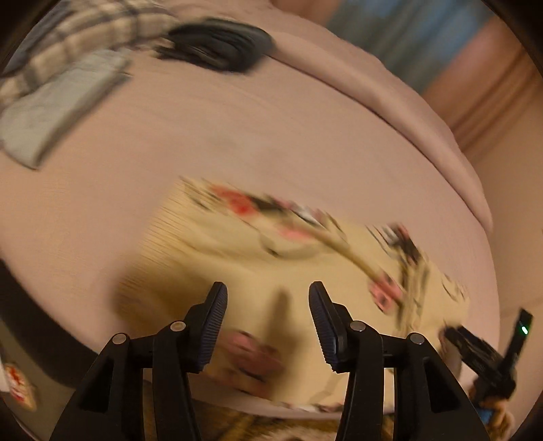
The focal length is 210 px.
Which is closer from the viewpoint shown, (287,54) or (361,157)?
(361,157)

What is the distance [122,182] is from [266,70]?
0.39 meters

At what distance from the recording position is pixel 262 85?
29.8 cm

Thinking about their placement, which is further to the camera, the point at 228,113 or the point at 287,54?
the point at 287,54

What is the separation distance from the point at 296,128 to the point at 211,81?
16.3 centimetres

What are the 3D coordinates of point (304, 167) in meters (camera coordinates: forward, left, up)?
(0.217, -0.036, 0.071)

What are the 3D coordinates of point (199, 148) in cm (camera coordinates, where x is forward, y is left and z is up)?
(18.2, 6.9, 8.2)

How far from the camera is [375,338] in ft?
0.21

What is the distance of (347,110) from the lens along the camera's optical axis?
0.37 metres

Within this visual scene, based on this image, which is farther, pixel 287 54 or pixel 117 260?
pixel 287 54

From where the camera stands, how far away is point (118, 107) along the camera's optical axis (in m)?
0.17

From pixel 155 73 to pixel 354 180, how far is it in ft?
1.19

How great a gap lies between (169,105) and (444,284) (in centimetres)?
46.9

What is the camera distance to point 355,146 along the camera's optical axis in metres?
0.30

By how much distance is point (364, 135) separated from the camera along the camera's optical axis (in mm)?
340

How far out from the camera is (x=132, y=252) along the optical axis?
0.396 ft

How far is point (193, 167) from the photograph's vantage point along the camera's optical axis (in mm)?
169
